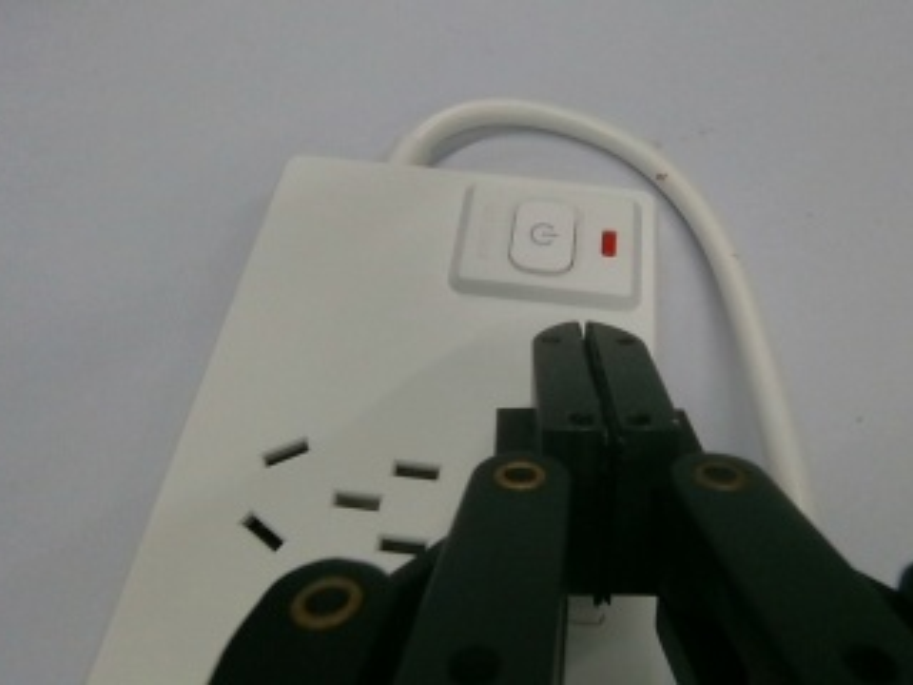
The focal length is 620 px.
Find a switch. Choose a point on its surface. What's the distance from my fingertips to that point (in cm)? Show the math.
Where the fingertips would meet: pixel (572, 383), depth ≈ 11.4 cm
Switch: pixel (546, 238), depth ≈ 13.0 cm
Forward = object depth − fingertip depth = 13.0 − 11.4 = 1.6 cm
Right of the fingertips ≈ -0.4 cm
Down from the fingertips ≈ -2.9 cm
Straight-line distance = √(forward² + right² + down²) = √(1.6² + (-0.4)² + (-2.9)²) = 3.3 cm
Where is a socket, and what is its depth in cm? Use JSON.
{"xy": [343, 503], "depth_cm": 10.5}
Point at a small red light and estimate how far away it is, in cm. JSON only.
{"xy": [609, 246], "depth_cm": 13.0}
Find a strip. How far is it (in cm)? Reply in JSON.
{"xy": [343, 415], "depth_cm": 11.2}
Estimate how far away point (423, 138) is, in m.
0.166
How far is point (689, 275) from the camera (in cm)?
15.9
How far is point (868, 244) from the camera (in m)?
0.166
